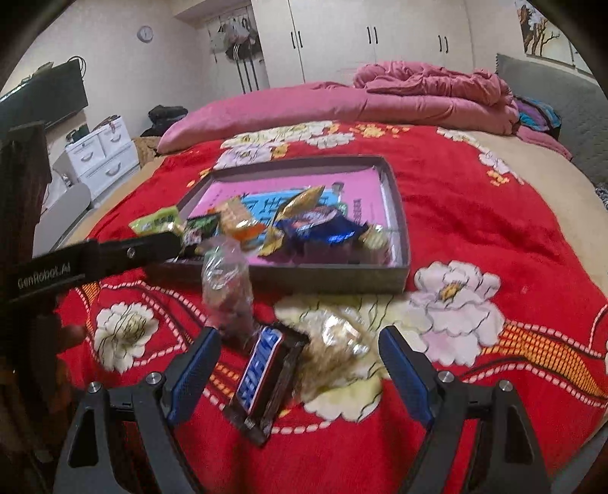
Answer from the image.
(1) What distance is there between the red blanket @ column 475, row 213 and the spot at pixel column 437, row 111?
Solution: roughly 22.4 inches
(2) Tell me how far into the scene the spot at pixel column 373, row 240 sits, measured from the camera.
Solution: roughly 7.6 inches
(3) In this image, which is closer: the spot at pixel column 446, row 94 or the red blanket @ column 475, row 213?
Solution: the red blanket @ column 475, row 213
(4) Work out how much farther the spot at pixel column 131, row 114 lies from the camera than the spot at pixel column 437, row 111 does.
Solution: roughly 32.5 inches
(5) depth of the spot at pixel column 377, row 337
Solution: roughly 6.2 inches
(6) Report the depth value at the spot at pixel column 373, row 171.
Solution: roughly 12.3 inches
